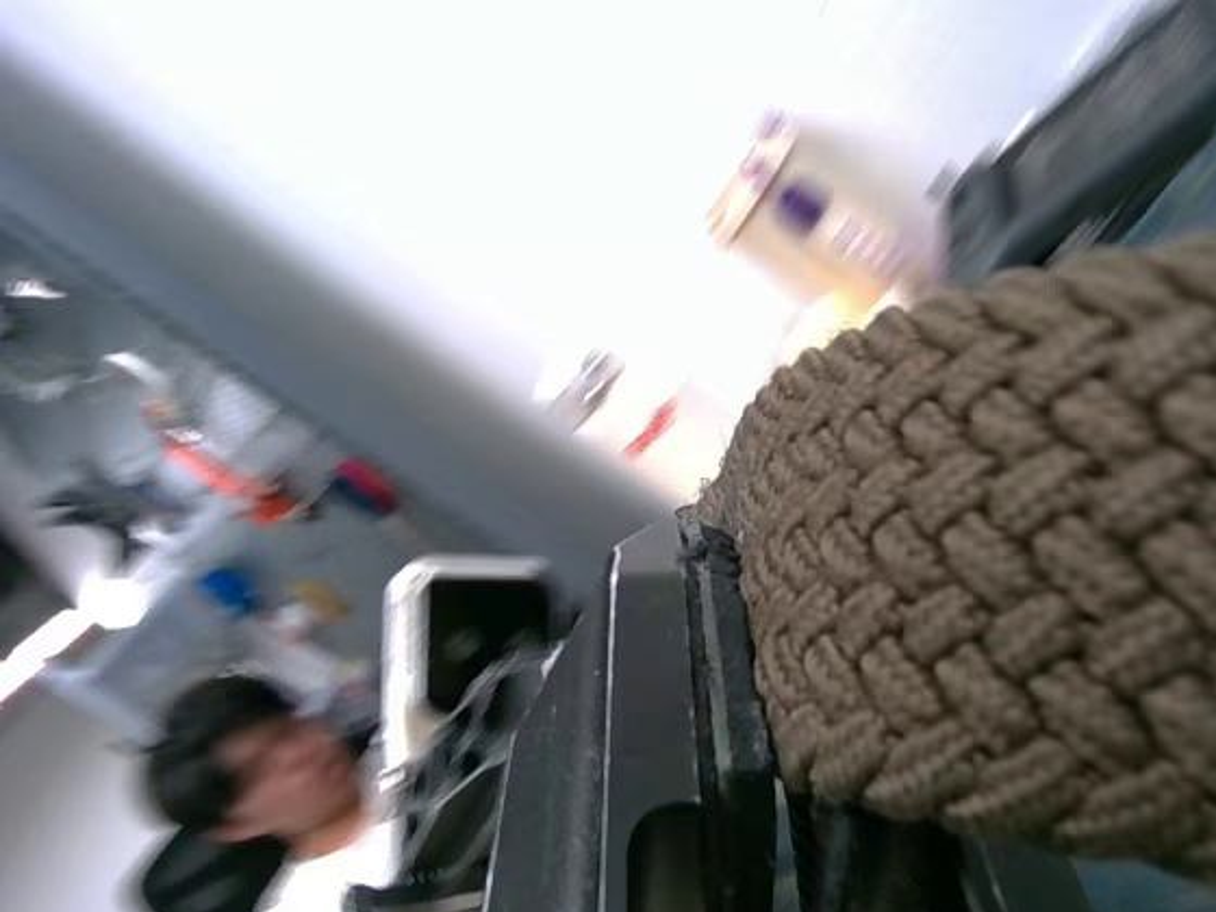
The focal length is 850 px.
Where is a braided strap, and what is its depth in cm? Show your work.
Pixel: (1058, 520)
Opposite edges: (1044, 272), (1044, 841)
Size in pixels = 841 − 272 = 569 px
Real size ≈ 3.7 cm
Depth = focal length × real size ÷ size in pixels = 850 × 3.7 ÷ 569 = 5.5 cm
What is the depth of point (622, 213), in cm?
79.3
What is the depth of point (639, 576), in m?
0.072
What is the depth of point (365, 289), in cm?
92.6
